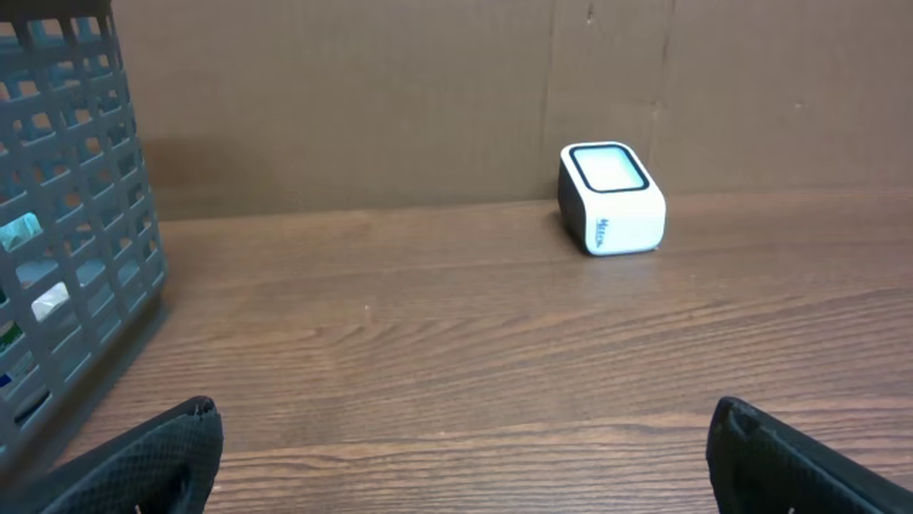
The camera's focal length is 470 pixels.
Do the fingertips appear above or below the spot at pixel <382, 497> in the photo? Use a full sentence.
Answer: In the photo, the fingertips are above the spot at pixel <382, 497>.
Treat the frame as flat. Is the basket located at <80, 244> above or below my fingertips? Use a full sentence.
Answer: In the frame, the basket located at <80, 244> is above the fingertips.
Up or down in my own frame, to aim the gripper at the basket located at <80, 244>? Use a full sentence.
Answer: In the gripper's own frame, the vertical direction toward the basket located at <80, 244> is down.
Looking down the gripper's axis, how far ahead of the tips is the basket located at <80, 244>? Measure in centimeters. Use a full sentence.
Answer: The axial distance from the jaws to the basket located at <80, 244> is 20.1 centimeters.
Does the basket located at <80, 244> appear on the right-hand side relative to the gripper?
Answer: no
